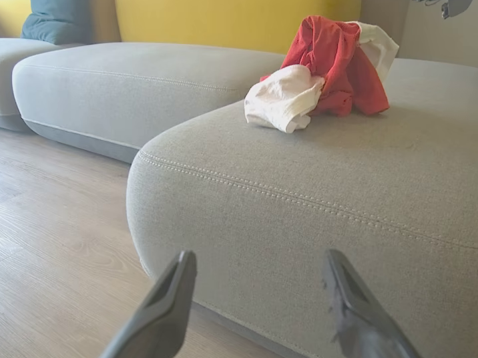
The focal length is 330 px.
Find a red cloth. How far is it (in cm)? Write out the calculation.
Location: (326, 49)
Edges: (308, 16), (347, 114)
Span in the image = sqrt((347 - 308)**2 + (114 - 16)**2) = 105 px
Actual span ~ 14.4 cm
Depth = focal length * actual span / span in the image = 330 * 14.4 / 105 = 45.3 cm
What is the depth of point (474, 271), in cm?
30.7
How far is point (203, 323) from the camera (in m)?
0.641
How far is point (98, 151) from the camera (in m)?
1.214
